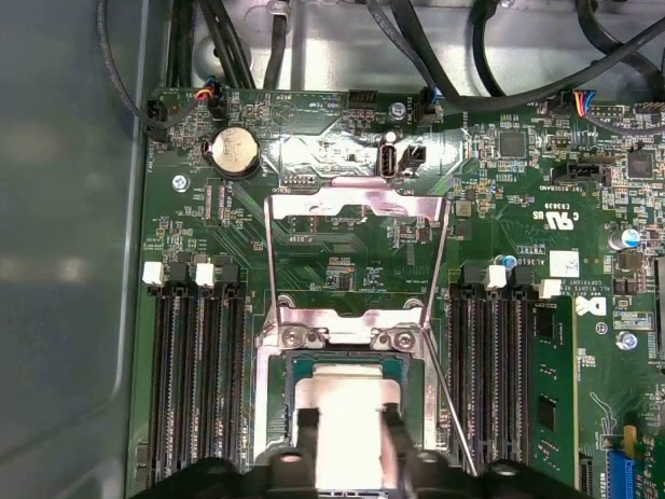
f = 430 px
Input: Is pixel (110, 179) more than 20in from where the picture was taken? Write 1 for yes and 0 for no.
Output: 0
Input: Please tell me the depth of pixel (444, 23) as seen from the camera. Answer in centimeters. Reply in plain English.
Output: From the viewpoint of this photo, pixel (444, 23) is 21.2cm away.
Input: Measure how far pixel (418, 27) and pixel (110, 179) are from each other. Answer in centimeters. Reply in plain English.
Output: Taking depth into account, pixel (418, 27) and pixel (110, 179) are 12.5cm apart.
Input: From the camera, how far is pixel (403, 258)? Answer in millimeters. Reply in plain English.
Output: Seen from the camera, pixel (403, 258) lies at a depth of 186mm.
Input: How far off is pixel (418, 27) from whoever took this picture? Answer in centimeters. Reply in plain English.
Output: The z-distance from the camera to pixel (418, 27) is 14.3cm.
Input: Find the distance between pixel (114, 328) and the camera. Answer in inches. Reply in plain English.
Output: From where the picture was taken, pixel (114, 328) is about 6.6in away.
